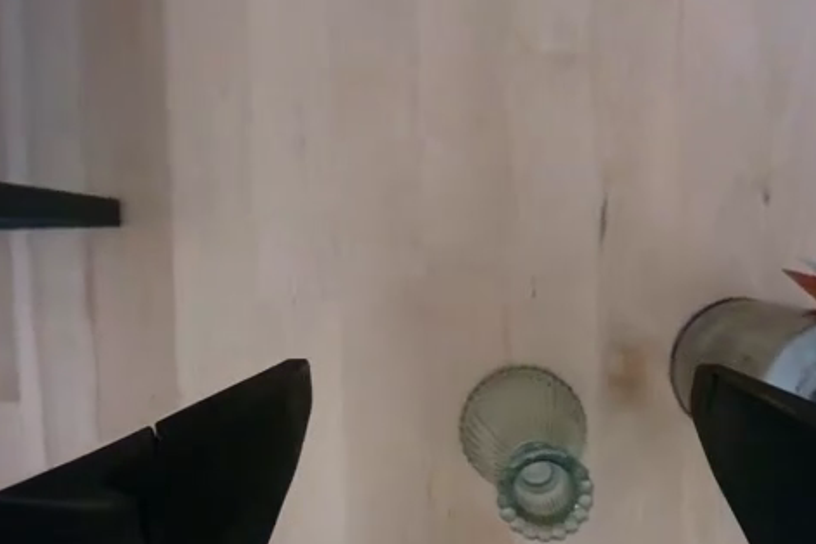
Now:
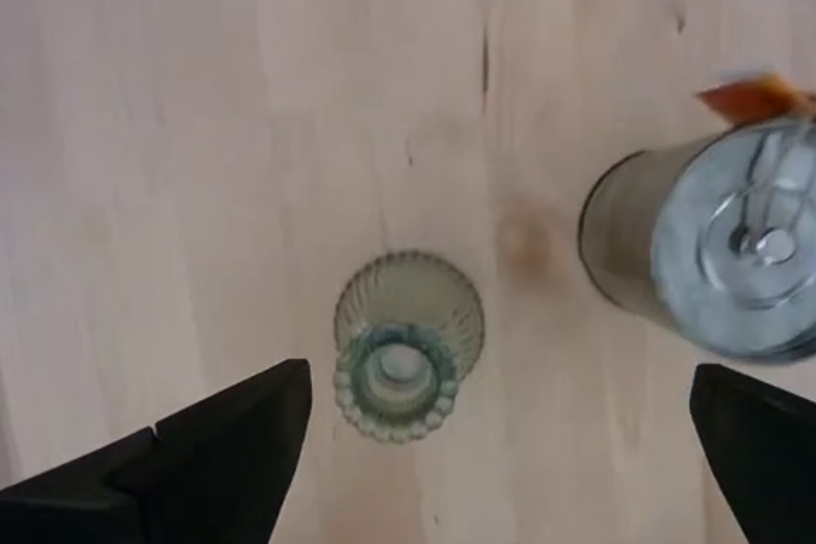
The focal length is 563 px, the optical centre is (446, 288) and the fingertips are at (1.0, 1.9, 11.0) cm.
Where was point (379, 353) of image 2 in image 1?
[528, 467]
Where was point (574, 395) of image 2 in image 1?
[658, 502]
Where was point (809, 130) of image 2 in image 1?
out of view
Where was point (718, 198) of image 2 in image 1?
[805, 368]
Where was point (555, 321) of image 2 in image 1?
[645, 436]
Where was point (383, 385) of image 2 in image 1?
[530, 492]
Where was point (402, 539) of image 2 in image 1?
out of view
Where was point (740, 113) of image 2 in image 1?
out of view
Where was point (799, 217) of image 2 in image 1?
out of view
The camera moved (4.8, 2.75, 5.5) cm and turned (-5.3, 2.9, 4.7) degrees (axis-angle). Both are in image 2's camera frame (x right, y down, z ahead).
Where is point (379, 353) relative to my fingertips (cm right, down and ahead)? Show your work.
Same point in image 1: (528, 467)
Lens distortion: small
Corrected for the turn = (528, 467) rotated by (5.3, -2.9, -4.7) degrees = (509, 404)
Disparity in x = 509 - 379 = 130 px
Pixels from centre = 509 - 446 = 63 px
Depth = (focal length * move right - pixels from centre * move ahead) / disparity = (563 * 4.8 - 63 * 5.5) / 130 = (2702.4 - 346.5) / 130 = 2355.9 / 130 = 18.1 cm
Right of the camera = (x - centre x) * depth / focal length = (379 - 446) * 18.1 / 563 = -2.2 cm
Down from the camera = (y - centre y) * depth / focal length = (353 - 288) * 18.1 / 563 = 2.1 cm
From the fingertips = (right, down, depth) - fingertips = (-2.2, 2.1, 18.1) - (1.0, 1.9, 11.0) = (-3.2, 0.2, 7.1) cm
Between the fingers? no
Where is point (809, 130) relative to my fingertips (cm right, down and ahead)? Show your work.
Same point in image 1: out of view, so can't triangulate
Estimated depth: about 16.6 cm
Right of the camera: about 10.9 cm
Down from the camera: about -4.7 cm
From the fingertips = (right, down, depth) - fingertips = (10.9, -4.7, 16.6) - (1.0, 1.9, 11.0) = (9.9, -6.6, 5.6) cm
Between the fingers? no
